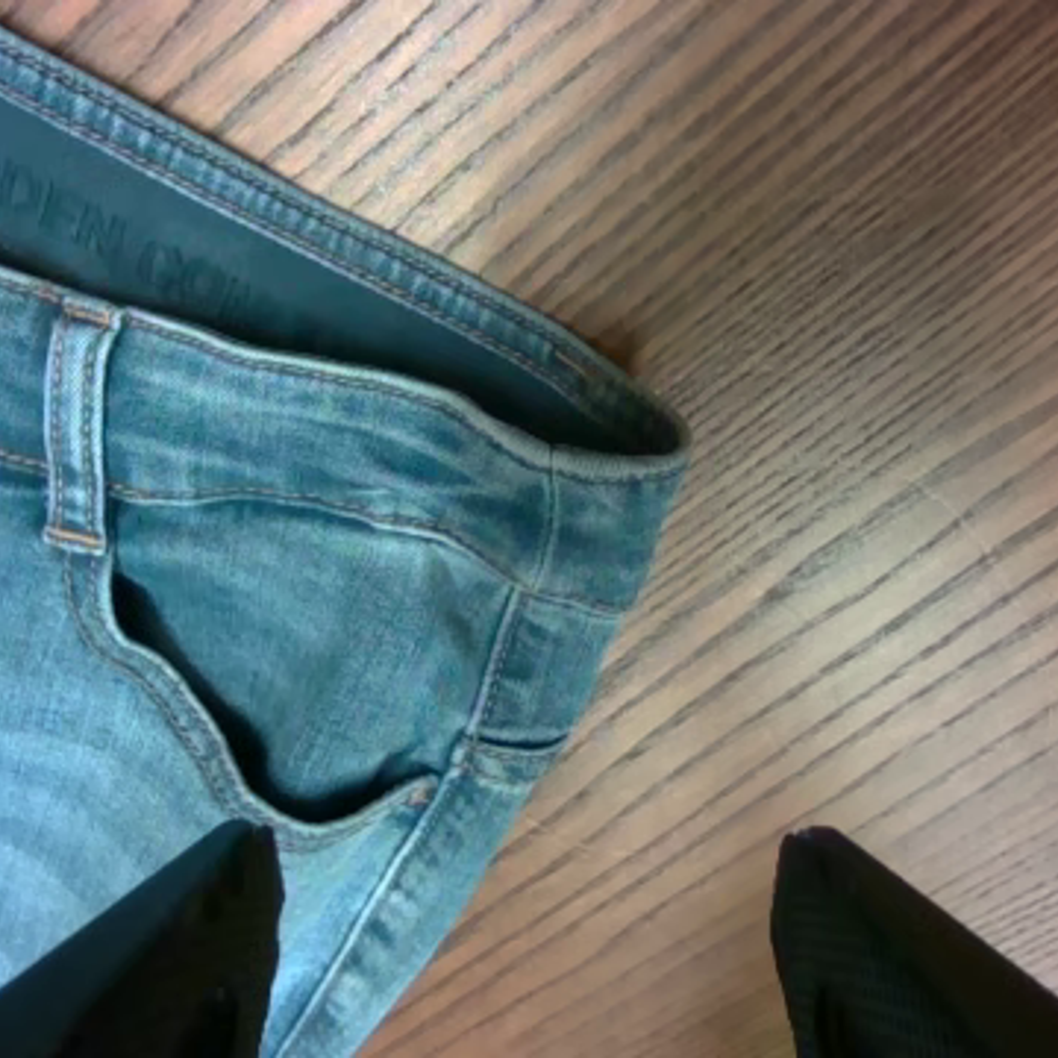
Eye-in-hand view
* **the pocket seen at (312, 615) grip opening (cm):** 8.2
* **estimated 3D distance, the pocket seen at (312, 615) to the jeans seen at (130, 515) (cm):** 4.2
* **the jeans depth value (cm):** 19.3
